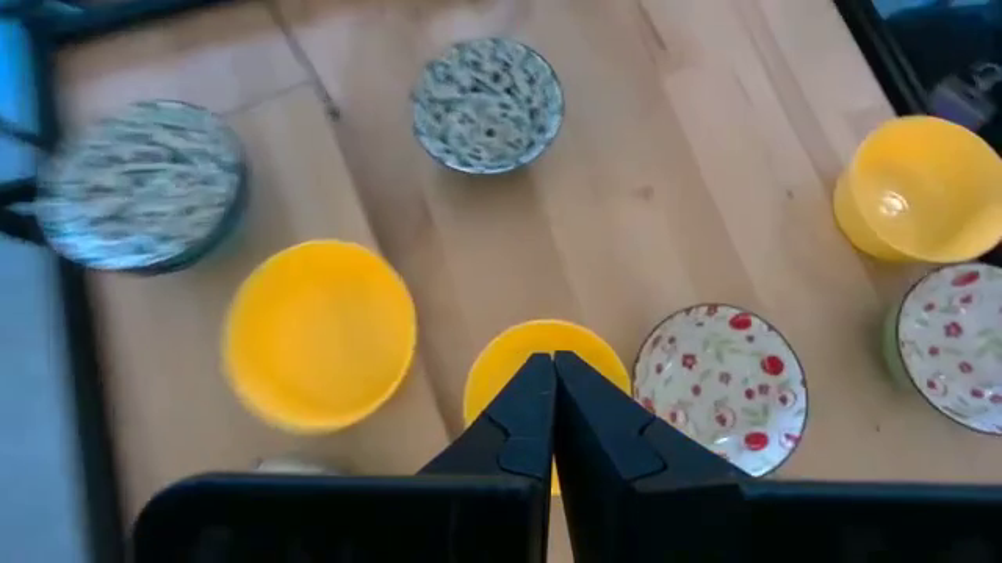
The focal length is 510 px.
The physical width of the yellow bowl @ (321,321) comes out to 12 cm.
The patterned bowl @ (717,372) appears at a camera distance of 37 cm.
